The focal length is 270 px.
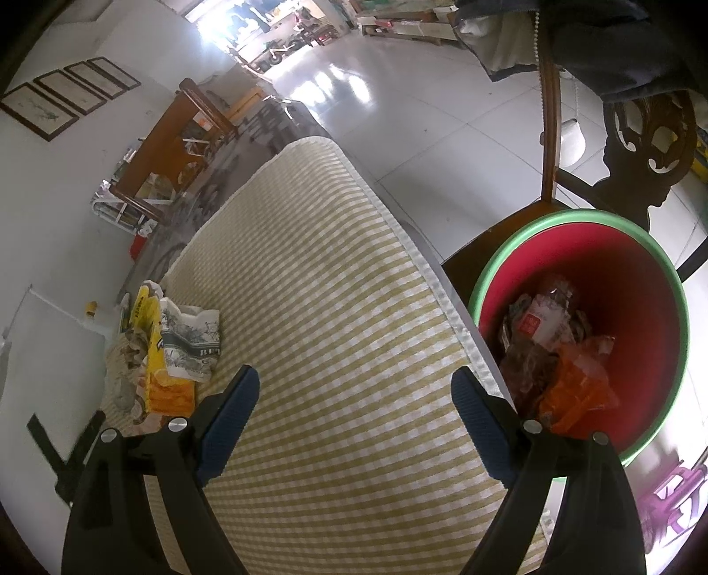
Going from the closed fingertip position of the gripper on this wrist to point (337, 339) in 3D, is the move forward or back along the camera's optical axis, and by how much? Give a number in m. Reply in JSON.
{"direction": "forward", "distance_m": 0.060}

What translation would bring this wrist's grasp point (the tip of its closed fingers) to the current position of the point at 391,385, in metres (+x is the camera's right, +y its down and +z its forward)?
(0.021, 0.017, 0.030)

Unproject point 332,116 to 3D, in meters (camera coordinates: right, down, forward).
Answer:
(-0.177, -1.423, 1.780)

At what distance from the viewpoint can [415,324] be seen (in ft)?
0.540

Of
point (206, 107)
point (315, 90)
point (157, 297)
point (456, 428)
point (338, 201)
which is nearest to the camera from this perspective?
point (456, 428)

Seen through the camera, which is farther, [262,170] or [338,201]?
[262,170]

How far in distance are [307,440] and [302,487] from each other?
0.040m

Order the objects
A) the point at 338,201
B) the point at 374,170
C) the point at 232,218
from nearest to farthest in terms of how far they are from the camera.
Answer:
the point at 338,201, the point at 232,218, the point at 374,170

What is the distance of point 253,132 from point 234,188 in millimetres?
174

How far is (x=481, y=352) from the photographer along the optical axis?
14.5cm

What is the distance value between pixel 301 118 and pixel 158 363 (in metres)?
0.407

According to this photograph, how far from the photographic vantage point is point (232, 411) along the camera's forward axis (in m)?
0.081

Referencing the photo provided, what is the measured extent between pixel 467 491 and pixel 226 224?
38.9 cm

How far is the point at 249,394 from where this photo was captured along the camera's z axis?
0.315 ft

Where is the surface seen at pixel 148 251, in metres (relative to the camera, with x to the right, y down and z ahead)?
(-0.587, -0.135, 0.603)

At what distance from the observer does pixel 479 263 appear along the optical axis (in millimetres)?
465

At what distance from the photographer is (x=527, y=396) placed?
28.5 cm

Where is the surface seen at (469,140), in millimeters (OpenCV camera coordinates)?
(558, -764, 1077)

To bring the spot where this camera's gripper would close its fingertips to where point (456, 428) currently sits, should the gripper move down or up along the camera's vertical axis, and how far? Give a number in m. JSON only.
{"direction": "down", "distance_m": 0.035}

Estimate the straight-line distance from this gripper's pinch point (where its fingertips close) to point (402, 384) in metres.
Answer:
0.041

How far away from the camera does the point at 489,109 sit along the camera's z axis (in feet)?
3.517

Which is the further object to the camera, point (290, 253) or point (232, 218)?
point (232, 218)

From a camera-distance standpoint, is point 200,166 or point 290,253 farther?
point 200,166

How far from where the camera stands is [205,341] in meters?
0.254

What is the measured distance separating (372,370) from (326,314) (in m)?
0.057

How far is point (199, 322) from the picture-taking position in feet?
0.864

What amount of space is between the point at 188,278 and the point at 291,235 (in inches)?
8.49
